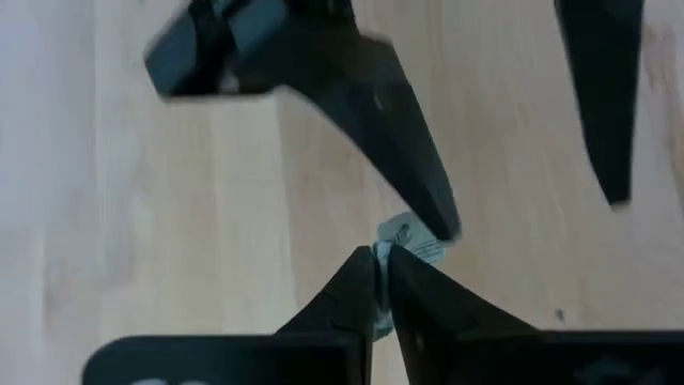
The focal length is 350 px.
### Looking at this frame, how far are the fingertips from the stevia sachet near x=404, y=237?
0.4 inches

